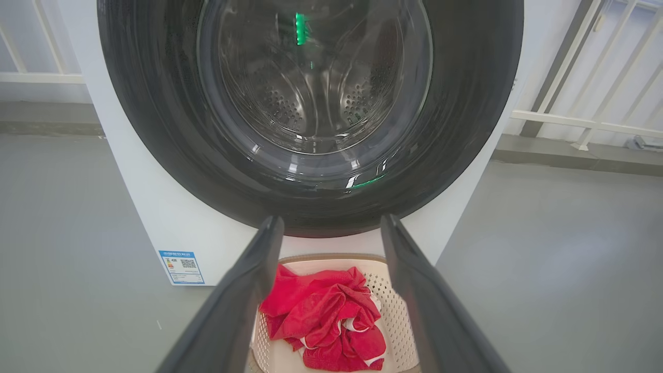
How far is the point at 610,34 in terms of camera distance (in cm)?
117.1

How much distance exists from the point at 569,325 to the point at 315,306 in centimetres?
67.8

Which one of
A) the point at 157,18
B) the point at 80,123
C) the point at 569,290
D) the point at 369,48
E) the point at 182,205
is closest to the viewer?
the point at 157,18

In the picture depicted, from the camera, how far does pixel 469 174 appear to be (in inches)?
17.68

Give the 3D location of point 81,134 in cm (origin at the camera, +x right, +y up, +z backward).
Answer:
(-120.8, 31.4, -113.0)

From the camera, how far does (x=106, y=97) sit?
1.070ft

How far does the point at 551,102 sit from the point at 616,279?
1087 millimetres

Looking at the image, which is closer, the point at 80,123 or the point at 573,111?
the point at 80,123

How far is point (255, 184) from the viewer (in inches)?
15.31

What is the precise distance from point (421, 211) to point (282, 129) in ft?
0.993

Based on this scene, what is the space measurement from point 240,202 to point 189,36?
22.8cm

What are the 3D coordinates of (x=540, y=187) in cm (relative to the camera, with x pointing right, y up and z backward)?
(101.3, 6.4, -122.1)

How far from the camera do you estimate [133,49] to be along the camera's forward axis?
27.4cm

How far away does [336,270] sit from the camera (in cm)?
54.4

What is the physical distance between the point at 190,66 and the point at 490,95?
0.387 meters

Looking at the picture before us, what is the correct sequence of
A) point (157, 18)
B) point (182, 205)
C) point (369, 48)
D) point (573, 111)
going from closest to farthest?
1. point (157, 18)
2. point (369, 48)
3. point (182, 205)
4. point (573, 111)

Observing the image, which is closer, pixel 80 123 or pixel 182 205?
pixel 182 205

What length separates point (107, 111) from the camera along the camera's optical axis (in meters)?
0.338

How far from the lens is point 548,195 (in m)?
1.169

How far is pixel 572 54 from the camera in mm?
1231

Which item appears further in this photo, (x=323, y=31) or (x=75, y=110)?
(x=75, y=110)

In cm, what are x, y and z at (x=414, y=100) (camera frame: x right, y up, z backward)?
(11.4, 14.2, -35.7)

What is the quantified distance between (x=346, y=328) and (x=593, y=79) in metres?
1.841
